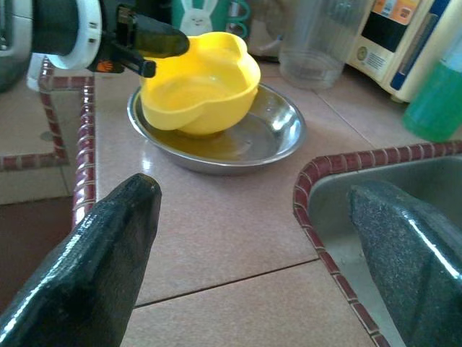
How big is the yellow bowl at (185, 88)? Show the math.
Real span ≈ 10.7 cm
Edges: (141, 98), (259, 72)
Apparent span = √((259 − 141)² + (98 − 72)²) = 121 px
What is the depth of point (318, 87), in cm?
41.2
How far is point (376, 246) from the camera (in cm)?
8.2
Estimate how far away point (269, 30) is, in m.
0.426
